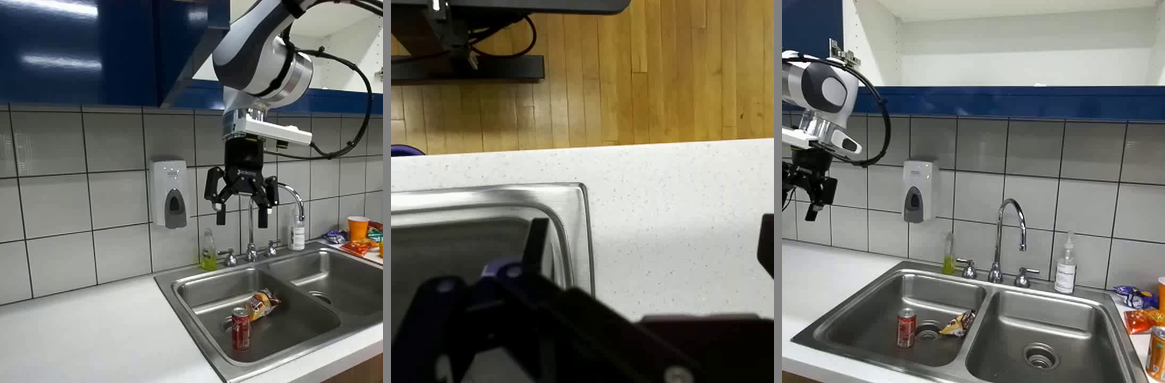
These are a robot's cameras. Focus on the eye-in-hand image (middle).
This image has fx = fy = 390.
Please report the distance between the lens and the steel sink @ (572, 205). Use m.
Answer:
approximately 0.482 metres
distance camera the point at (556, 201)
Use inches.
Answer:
approximately 18.6 inches
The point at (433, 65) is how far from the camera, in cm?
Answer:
approximately 109.5 centimetres
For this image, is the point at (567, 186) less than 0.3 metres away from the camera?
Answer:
no
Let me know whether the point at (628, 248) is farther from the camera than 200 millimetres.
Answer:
yes
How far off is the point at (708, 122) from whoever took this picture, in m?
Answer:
approximately 1.471 metres
